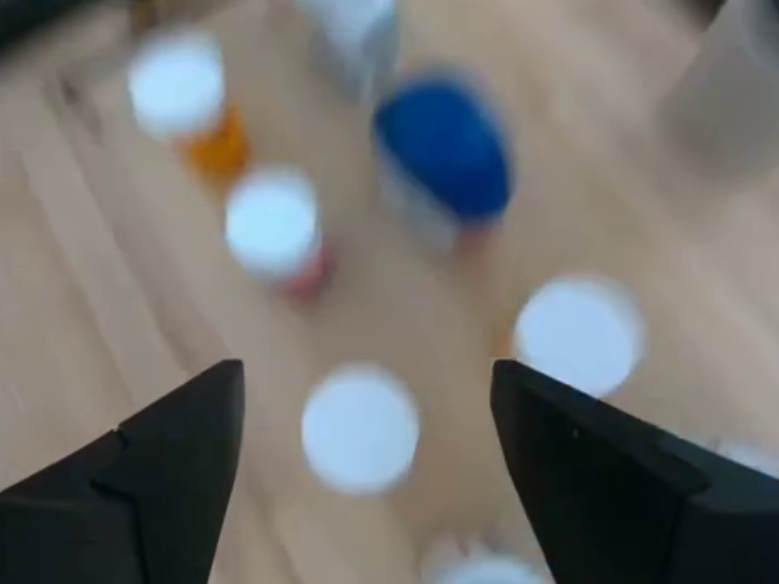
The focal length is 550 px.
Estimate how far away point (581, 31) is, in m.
0.470
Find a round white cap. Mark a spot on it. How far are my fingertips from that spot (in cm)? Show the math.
Where the fingertips would meet: at (373, 380), depth: about 10.9 cm
Round white cap: at (178, 71), depth: about 25.5 cm
Ahead = object depth - fingertip depth = 25.5 - 10.9 = 14.6 cm
Right of the fingertips: about -7.6 cm
Down from the fingertips: about -11.9 cm
Straight-line distance = sqrt(ahead^2 + right^2 + down^2) = sqrt(14.6^2 + (-7.6)^2 + (-11.9)^2) = 20.3 cm
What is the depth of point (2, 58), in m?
0.531
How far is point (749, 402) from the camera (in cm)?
39.0
